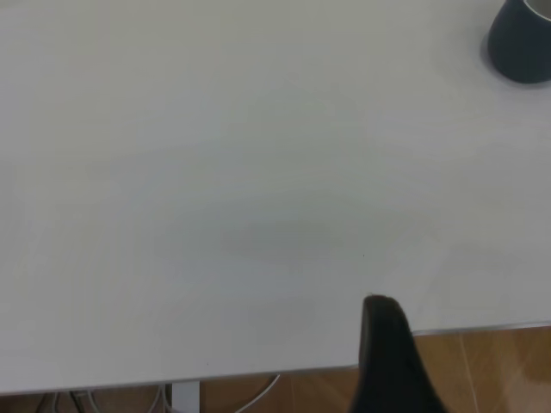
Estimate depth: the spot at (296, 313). Looks like 45.9 centimetres.
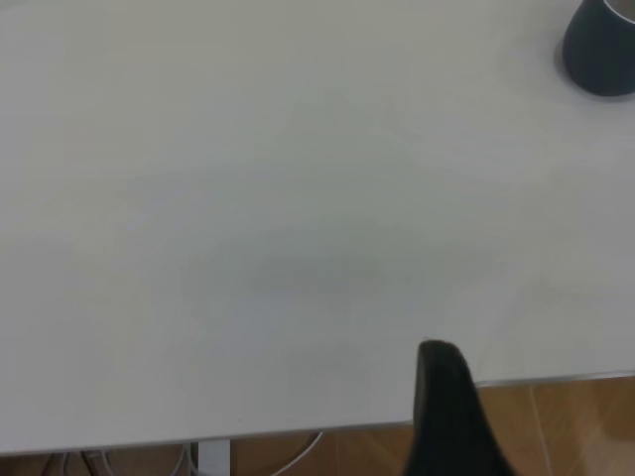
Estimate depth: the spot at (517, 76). Looks like 57.2 centimetres.
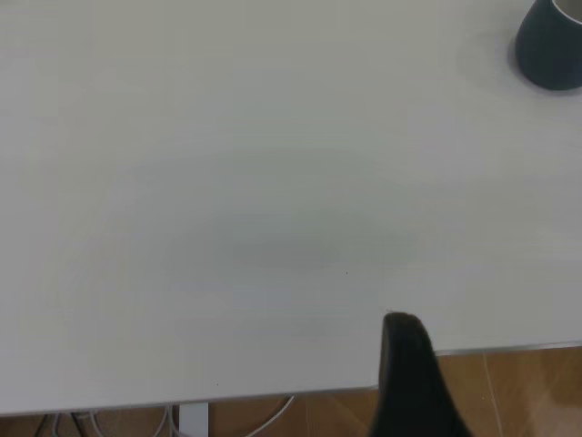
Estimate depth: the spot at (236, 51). Looks like 58.5 centimetres.
